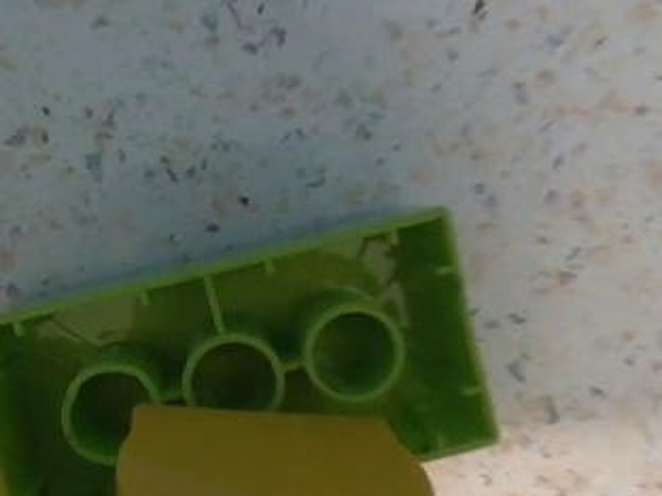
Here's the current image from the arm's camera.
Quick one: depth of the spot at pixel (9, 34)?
118 millimetres
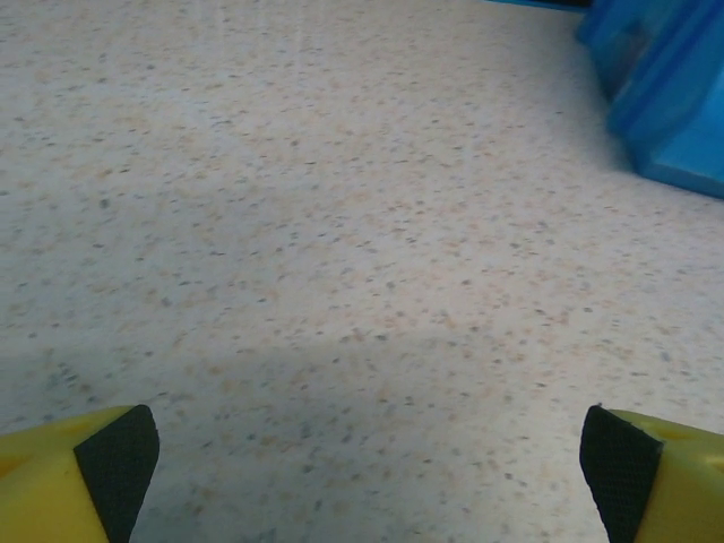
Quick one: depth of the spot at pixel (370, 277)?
191 millimetres
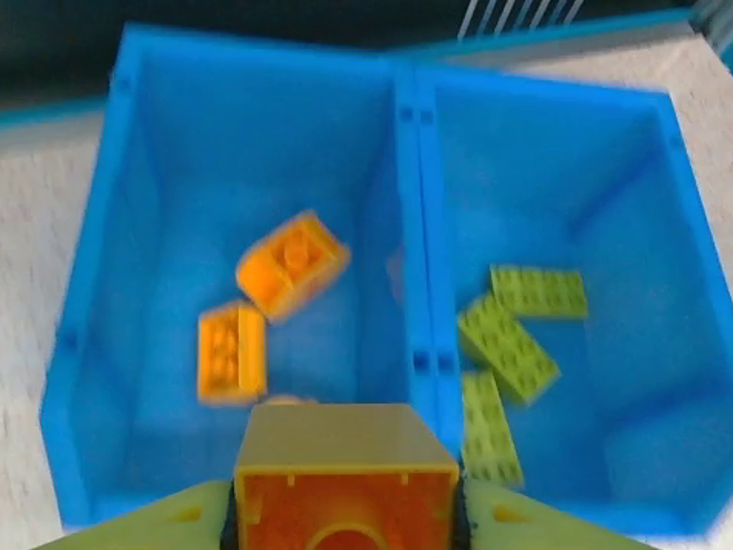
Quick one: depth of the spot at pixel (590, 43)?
554 millimetres
